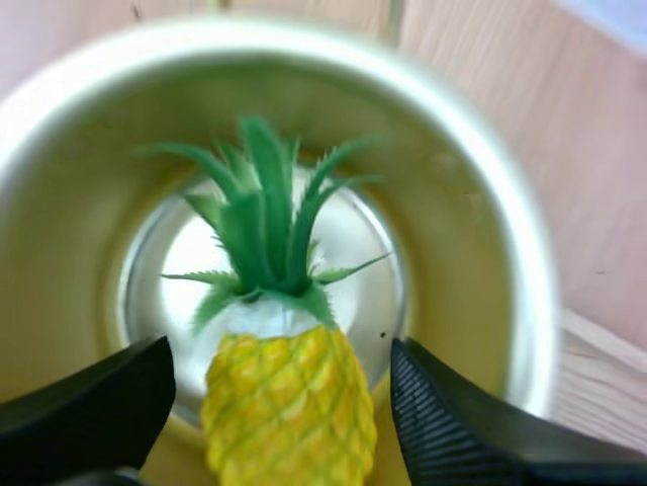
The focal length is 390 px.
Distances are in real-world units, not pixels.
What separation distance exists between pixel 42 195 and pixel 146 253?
5.6cm

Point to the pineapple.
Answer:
(289, 405)

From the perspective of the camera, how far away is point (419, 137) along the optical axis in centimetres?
11.9

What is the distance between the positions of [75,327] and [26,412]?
77 millimetres

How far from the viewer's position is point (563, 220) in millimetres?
194

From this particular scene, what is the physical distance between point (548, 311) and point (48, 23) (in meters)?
0.22

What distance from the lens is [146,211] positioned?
154 mm

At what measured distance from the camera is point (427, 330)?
165 mm

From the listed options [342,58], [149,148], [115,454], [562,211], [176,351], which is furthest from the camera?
[562,211]

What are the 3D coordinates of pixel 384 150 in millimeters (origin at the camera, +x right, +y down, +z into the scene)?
(20, -34, 137)

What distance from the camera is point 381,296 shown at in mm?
174

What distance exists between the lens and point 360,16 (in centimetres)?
18.8

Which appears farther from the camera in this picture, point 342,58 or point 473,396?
point 342,58

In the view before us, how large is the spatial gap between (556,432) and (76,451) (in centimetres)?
8.4

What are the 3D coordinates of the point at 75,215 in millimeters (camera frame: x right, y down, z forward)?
(-80, -10, 123)

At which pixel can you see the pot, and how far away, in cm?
[485, 234], 12.0 cm

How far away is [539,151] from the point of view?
0.20 metres

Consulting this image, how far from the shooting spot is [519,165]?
193 mm

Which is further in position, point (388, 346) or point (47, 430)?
point (388, 346)
